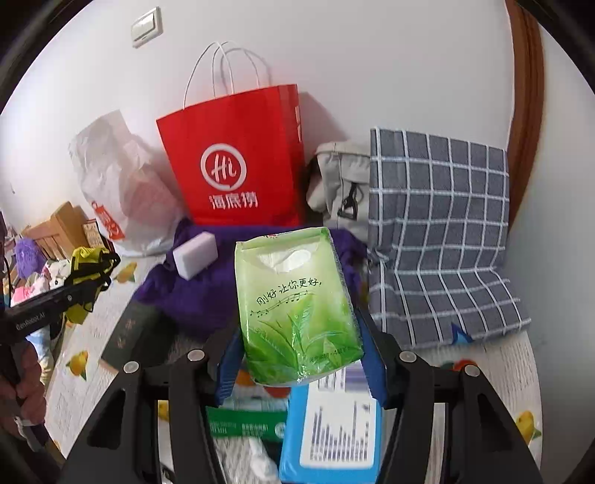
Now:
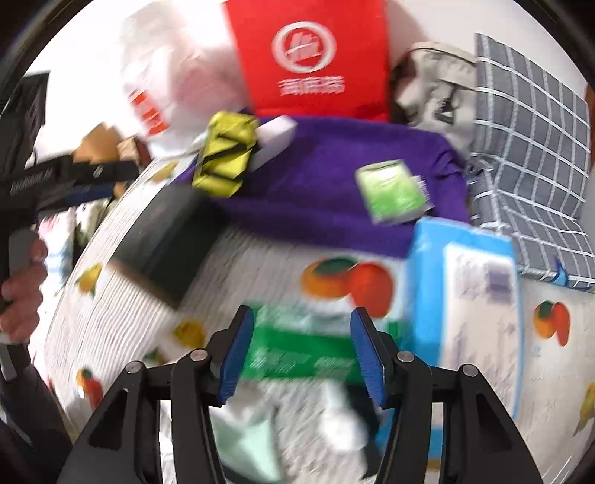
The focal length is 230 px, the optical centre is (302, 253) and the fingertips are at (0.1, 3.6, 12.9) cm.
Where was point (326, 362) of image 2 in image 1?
[248, 427]
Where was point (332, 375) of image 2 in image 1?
[253, 434]
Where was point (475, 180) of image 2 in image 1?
[373, 271]
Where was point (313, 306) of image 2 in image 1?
[240, 390]
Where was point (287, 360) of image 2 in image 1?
[223, 426]
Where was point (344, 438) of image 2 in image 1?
[264, 472]
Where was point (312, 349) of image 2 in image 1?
[239, 419]
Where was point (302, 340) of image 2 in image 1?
[232, 414]
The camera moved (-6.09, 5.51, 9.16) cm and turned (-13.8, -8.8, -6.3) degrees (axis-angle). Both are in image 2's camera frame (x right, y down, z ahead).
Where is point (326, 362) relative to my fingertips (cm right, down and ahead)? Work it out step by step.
Match in image 1: (248, 427)
Lens distortion: too large to triangulate
Depth ≈ 14.5 cm
Right of the camera ≈ 1.7 cm
Down from the camera ≈ 7.5 cm
From the fingertips = (right, down, depth) - fingertips = (1.7, 7.5, 14.5) - (0.1, 3.6, 12.9) = (1.6, 3.9, 1.6) cm
If I closed now, would that point be between the fingertips? no
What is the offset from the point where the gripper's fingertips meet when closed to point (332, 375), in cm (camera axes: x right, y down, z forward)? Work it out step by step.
Match in image 1: (253, 434)
Lens distortion: too large to triangulate
Depth ≈ 14.2 cm
Right of the camera ≈ 2.1 cm
Down from the camera ≈ 8.5 cm
From the fingertips = (right, down, depth) - fingertips = (2.1, 8.5, 14.2) - (0.1, 3.6, 12.9) = (2.0, 4.9, 1.3) cm
If I closed now, would that point be between the fingertips? no
